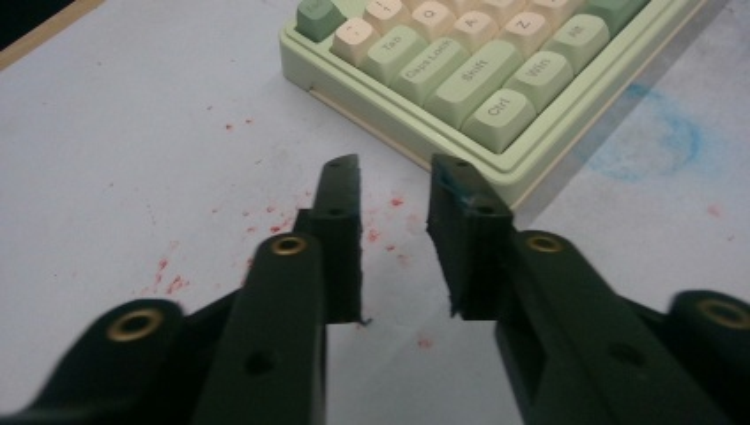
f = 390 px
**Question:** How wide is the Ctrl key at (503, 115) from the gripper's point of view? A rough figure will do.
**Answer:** About 2 centimetres, judging by the image.

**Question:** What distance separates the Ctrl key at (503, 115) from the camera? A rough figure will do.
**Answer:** The camera is 14 centimetres from the Ctrl key at (503, 115).

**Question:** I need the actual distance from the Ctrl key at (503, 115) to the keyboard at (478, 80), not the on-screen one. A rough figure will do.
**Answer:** Around 2 centimetres, point to point.

